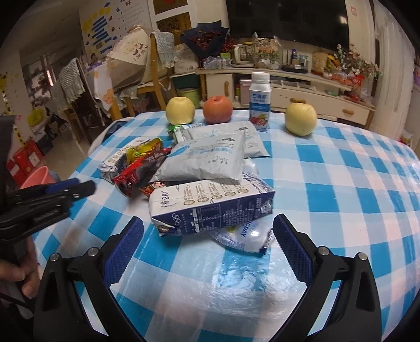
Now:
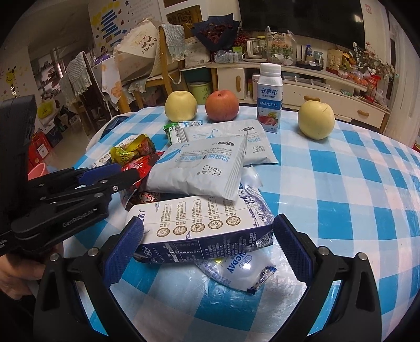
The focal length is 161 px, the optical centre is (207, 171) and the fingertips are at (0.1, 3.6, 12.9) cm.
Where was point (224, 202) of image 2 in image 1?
[232, 181]
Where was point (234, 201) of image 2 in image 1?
[239, 180]
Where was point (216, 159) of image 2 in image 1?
[222, 151]
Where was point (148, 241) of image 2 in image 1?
[178, 208]
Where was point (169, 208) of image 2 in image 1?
[188, 188]
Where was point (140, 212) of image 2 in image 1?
[163, 192]
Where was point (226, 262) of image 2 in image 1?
[238, 230]
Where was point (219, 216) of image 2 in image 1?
[231, 189]
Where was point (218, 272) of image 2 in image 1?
[232, 239]
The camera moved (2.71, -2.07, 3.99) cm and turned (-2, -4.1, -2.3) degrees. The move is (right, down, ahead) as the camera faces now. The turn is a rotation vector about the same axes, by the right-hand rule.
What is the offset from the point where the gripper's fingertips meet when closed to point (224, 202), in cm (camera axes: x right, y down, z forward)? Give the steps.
In image 1: (232, 181)
Lens distortion: small
With the camera's turn undone = (232, 181) rotated by (2, 4.1, 2.3) degrees = (244, 177)
Parallax in y = 177 - 202 = -25 px
Pixels from centre = 177 - 171 = 6 px
Depth = (focal length * move down - pixels from centre * move ahead) / parallax = (161 * (-2.07) - 6 * 3.99) / (-25) = (-333.27 - 23.94) / (-25) = -357.21 / (-25) = 14.3 cm
Right of the camera = (x - centre x) * depth / focal length = (224 - 207) * 14.3 / 161 = 1.5 cm
Down from the camera = (y - centre y) * depth / focal length = (202 - 171) * 14.3 / 161 = 2.8 cm
Offset = (right, down, depth) - fingertips = (1.5, 2.8, 14.3) - (0.1, 3.6, 12.9) = (1.4, -0.8, 1.4) cm
Between the fingers? no
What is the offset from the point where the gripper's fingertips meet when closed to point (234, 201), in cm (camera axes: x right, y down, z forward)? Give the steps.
In image 1: (239, 180)
Lens distortion: small
With the camera's turn undone = (239, 180) rotated by (2, 4.1, 2.3) degrees = (251, 176)
Parallax in y = 176 - 201 = -25 px
Pixels from centre = 176 - 171 = 5 px
Depth = (focal length * move down - pixels from centre * move ahead) / parallax = (161 * (-2.07) - 5 * 3.99) / (-25) = (-333.27 - 19.95) / (-25) = -353.22 / (-25) = 14.1 cm
Right of the camera = (x - centre x) * depth / focal length = (234 - 207) * 14.1 / 161 = 2.4 cm
Down from the camera = (y - centre y) * depth / focal length = (201 - 171) * 14.1 / 161 = 2.6 cm
Offset = (right, down, depth) - fingertips = (2.4, 2.6, 14.1) - (0.1, 3.6, 12.9) = (2.3, -1.0, 1.2) cm
Between the fingers? maybe
